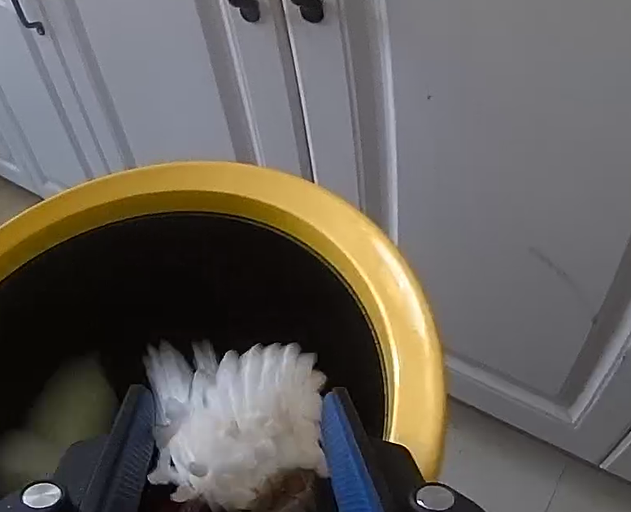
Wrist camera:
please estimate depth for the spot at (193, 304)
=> 29.4 centimetres
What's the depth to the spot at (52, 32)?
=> 56.7 centimetres
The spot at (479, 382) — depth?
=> 53.6 centimetres
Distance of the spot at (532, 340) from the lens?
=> 44.8 centimetres
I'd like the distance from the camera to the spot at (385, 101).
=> 37.9 centimetres
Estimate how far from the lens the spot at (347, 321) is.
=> 22.0 centimetres
